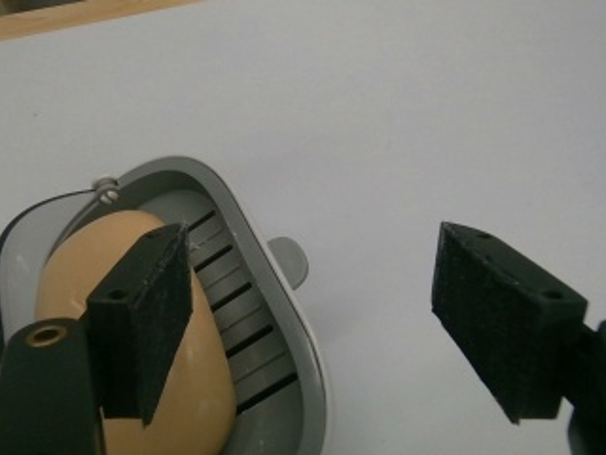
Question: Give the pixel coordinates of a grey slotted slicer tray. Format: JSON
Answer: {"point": [290, 332]}

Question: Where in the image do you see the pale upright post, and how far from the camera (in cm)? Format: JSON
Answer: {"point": null, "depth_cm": null}

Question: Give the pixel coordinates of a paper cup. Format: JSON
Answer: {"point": null}

